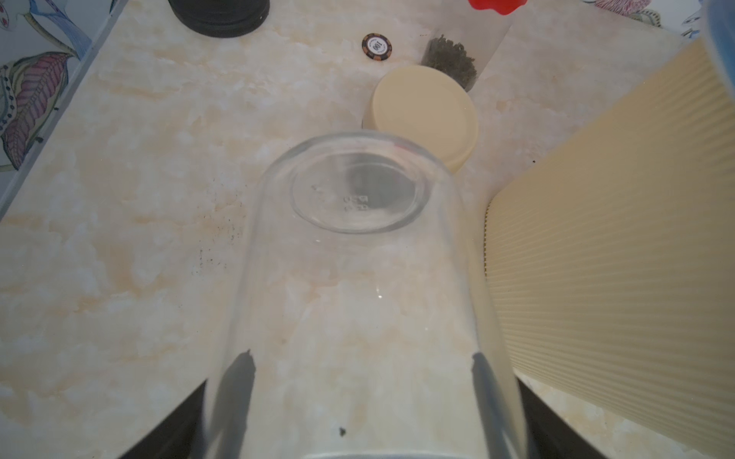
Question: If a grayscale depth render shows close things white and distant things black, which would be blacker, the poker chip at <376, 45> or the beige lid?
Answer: the poker chip

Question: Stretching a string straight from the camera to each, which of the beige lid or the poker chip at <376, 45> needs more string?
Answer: the poker chip

